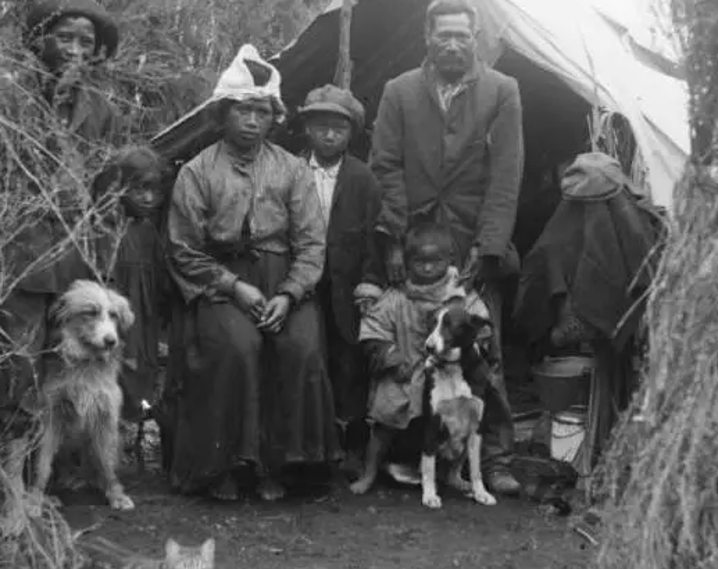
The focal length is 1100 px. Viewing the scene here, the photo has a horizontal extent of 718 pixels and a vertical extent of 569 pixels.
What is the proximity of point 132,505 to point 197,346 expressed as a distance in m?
0.86

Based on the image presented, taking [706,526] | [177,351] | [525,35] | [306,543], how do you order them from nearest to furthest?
[706,526]
[306,543]
[177,351]
[525,35]

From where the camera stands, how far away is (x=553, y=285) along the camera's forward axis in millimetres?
6019

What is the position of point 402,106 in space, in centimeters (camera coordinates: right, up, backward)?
(24, 101, -619)

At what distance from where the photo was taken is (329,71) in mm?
8214

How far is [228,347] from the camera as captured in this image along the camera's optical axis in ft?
18.3

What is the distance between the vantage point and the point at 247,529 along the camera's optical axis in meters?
5.17

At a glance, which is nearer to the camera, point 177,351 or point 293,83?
point 177,351

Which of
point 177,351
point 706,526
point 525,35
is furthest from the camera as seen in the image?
point 525,35

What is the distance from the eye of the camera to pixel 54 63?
5.40 metres

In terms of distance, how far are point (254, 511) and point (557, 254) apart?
213 centimetres

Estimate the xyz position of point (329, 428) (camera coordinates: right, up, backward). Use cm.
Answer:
(-15, -75, -574)

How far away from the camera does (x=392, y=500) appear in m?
5.73

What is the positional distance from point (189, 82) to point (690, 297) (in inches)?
364

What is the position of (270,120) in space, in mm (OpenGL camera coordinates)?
(-486, 900, -5970)

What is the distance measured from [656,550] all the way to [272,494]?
9.48 feet

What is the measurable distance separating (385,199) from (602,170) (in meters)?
1.19

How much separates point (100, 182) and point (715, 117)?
128 inches

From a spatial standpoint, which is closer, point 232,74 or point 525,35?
point 232,74

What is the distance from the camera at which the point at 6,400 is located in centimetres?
502

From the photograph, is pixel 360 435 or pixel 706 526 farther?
pixel 360 435

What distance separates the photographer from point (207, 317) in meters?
5.67

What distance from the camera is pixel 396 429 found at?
5837 mm
